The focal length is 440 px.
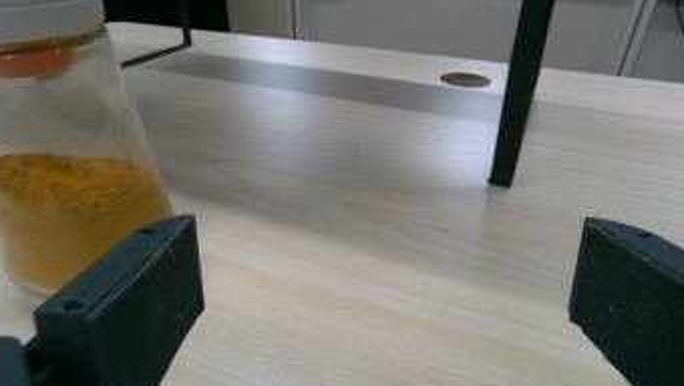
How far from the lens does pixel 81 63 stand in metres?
0.150

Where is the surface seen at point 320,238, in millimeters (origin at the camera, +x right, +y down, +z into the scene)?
(-11, 24, 228)

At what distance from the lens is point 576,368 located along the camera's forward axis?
0.543 feet

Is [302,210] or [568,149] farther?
[568,149]

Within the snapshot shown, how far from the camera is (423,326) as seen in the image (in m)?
0.182

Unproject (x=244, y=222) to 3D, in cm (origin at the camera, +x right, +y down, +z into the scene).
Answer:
(-5.3, 1.6, 23.7)

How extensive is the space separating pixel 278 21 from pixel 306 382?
1.723m

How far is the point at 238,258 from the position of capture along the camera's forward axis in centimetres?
21.1

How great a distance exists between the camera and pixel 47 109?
0.149 m

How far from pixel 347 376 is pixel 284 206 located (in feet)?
0.380

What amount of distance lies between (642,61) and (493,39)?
0.410 m

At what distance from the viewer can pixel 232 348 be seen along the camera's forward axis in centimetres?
16.8

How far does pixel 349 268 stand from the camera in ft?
0.686

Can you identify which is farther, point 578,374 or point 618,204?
point 618,204

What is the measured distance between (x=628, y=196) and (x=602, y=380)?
0.553 feet

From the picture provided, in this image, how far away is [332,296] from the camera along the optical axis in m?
0.193

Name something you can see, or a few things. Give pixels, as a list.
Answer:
- orange jar (47, 165)

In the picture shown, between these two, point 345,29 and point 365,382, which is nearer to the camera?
point 365,382
